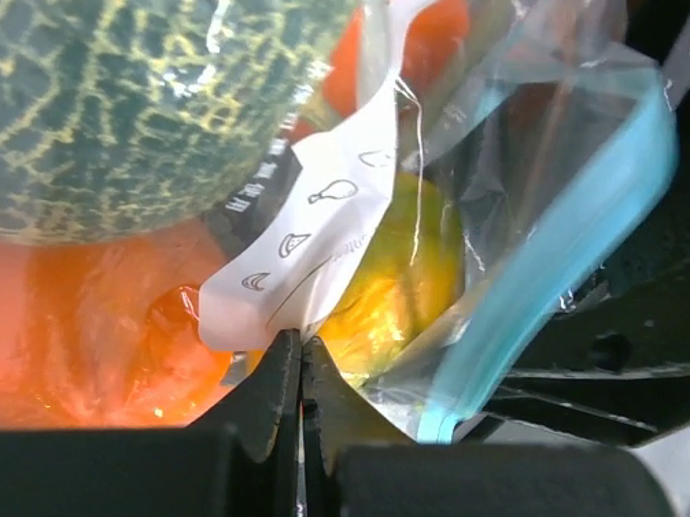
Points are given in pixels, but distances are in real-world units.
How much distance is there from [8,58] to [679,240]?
140mm

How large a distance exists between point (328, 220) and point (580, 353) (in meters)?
0.065

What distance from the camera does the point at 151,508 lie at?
30 mm

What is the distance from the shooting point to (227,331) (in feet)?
0.453

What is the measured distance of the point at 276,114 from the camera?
0.111m

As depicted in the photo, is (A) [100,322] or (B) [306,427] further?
(A) [100,322]

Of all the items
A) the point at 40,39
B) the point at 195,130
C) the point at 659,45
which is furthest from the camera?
the point at 659,45

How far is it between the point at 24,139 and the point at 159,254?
0.163ft

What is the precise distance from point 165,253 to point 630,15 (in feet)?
0.419

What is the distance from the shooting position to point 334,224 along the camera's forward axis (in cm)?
12.1

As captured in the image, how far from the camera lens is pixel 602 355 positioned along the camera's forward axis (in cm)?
12.0

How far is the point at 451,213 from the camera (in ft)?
0.541

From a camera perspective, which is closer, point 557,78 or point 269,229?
point 269,229

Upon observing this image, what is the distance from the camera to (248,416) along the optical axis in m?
0.085

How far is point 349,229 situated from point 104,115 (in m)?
0.056

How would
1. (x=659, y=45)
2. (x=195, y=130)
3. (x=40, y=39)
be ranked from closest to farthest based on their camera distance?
(x=40, y=39) → (x=195, y=130) → (x=659, y=45)

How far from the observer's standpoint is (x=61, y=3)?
0.079 m

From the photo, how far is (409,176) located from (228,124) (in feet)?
0.221

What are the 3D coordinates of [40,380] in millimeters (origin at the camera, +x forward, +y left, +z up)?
(142, 85, -34)

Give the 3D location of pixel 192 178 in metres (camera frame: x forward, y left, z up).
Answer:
(0.113, 0.032, 0.017)

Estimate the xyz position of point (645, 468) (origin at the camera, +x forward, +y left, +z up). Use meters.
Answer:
(0.035, -0.019, -0.013)

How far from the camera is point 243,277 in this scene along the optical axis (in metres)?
0.128

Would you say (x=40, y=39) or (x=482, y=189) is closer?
(x=40, y=39)
